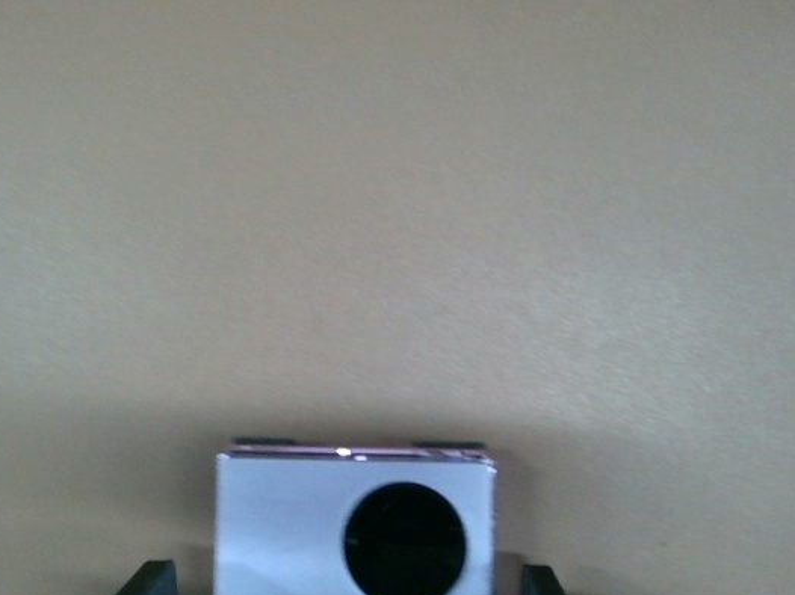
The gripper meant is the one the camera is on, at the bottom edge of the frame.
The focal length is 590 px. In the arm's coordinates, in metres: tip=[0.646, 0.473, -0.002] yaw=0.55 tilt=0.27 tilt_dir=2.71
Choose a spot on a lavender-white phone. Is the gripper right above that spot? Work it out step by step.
Lavender-white phone: at (351, 582)
Spot straight below the gripper: (353, 577)
Error right in the image: about 0.003 m
Error up in the image: about 0.004 m
Image right, in the arm's axes = (cos(yaw), sin(yaw)) = (cos(0.55), sin(0.55)) = (0.853, 0.523)
Image up, in the arm's axes = (-sin(yaw), cos(yaw)) = (-0.523, 0.853)
Move = error right * image right + error up * image up = 0.003 * (0.853, 0.523) + 0.004 * (-0.523, 0.853) = (0.000, 0.005) m
New position = tip + move = (0.646, 0.473) + (0.000, 0.005) = (0.646, 0.478) m
Length of the move = sqrt(0.000^2 + 0.005^2) = 0.005 m
Lined up (within 0.02 m)? 0.005 < 0.02, so yes
